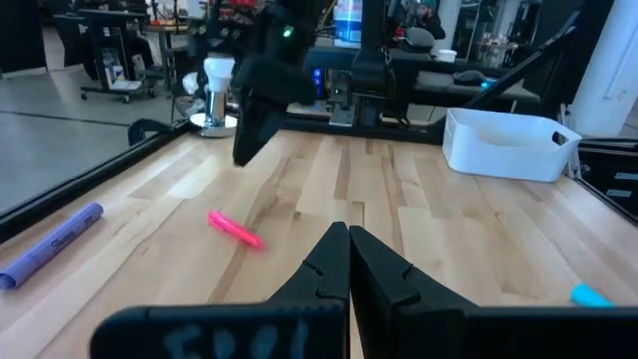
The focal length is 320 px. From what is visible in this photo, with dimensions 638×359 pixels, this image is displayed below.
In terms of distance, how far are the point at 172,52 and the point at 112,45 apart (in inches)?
25.49

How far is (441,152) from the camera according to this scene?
2.054 ft

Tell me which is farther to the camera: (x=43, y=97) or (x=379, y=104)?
(x=43, y=97)

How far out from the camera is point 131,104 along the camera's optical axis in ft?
11.329

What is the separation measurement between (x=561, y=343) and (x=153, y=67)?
4.589 meters

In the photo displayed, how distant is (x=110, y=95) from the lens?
363.9 centimetres

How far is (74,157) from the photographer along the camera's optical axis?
2268 millimetres

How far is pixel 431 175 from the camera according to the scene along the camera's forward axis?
0.527 metres

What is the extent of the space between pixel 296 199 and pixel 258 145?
12.5 cm

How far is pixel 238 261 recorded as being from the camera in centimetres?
31.3

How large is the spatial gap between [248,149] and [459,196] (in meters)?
0.311

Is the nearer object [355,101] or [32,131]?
[355,101]

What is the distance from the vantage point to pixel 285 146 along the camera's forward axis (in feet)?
1.972

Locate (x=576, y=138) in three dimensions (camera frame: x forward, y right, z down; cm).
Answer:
(49.9, 39.9, -6.9)

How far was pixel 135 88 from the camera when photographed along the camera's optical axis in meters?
3.563

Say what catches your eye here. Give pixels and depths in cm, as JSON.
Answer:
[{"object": "purple marker", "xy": [55, 242], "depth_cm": 30.1}, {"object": "teal marker", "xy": [596, 295], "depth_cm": 28.2}]

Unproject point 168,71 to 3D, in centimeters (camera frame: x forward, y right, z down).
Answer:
(363.5, -173.3, -125.9)

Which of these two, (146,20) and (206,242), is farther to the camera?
(146,20)
